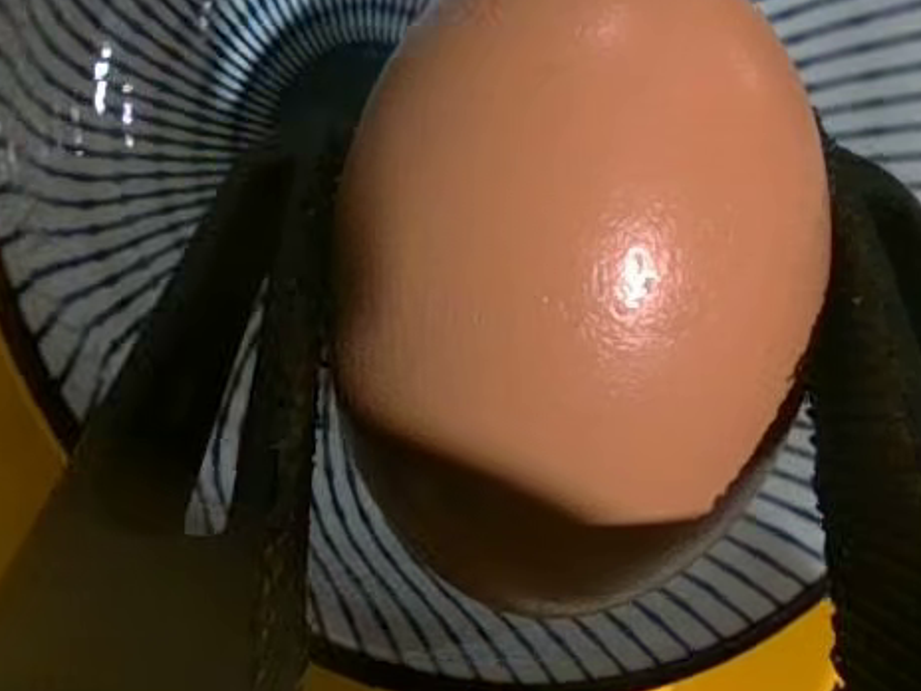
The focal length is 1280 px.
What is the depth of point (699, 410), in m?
0.105
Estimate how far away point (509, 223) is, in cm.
10.3
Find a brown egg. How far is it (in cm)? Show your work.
Pixel: (584, 235)
Opposite edges: (338, 263), (824, 274)
Size in the image = √((824 − 338)² + (274 − 263)²) = 486 px
Actual size ≈ 4.2 cm
Distance = focal length × actual size / size in the image = 1280 × 4.2 / 486 = 11.1 cm
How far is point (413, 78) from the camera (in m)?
0.111
